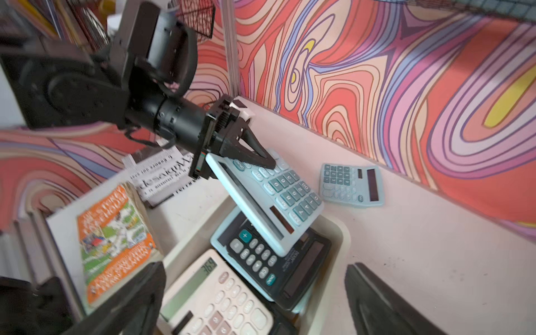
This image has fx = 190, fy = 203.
Q1. fingers to the storage box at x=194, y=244 how far
Report lengths in centimetres.
A1. It's 24.2 cm.

Q2. How far are the tips of the gripper jaws from the black calculator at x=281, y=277, in centimetres?
A2. Around 21.9 cm, I'd say.

